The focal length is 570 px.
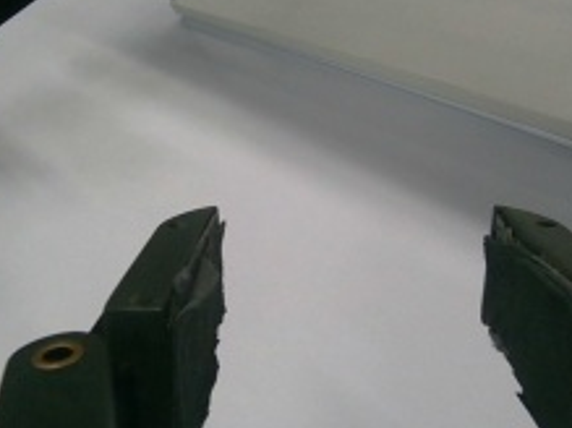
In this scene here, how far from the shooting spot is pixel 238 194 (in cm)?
28.0

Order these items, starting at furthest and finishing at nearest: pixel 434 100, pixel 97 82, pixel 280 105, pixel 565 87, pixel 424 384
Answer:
1. pixel 97 82
2. pixel 280 105
3. pixel 434 100
4. pixel 565 87
5. pixel 424 384

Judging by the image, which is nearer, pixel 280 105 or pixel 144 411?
pixel 144 411

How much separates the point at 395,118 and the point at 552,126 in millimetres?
73

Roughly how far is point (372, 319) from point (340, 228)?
0.047 m

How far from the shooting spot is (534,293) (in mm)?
84

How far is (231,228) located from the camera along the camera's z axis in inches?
10.54

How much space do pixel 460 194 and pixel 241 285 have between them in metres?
0.100

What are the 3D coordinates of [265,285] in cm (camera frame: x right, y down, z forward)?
(-0.9, 3.0, 24.1)

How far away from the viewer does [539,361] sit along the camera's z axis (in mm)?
83

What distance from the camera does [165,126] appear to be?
13.23 inches

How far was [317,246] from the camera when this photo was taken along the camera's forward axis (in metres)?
0.243

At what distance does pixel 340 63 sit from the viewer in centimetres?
30.5

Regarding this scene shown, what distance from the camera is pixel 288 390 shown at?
20.9cm

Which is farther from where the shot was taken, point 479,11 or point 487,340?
point 479,11

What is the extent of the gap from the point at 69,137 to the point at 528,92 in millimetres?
272

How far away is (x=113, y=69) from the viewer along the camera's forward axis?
1.305 ft

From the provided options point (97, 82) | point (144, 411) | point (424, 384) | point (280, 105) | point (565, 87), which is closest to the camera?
point (144, 411)

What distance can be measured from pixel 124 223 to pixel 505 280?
236 mm

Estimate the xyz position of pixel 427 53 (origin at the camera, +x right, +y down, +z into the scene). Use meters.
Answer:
(0.069, -0.078, 0.274)

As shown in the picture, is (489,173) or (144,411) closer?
(144,411)

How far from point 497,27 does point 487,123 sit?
5.2cm

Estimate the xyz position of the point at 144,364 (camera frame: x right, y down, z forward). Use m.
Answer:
(-0.018, 0.020, 0.075)
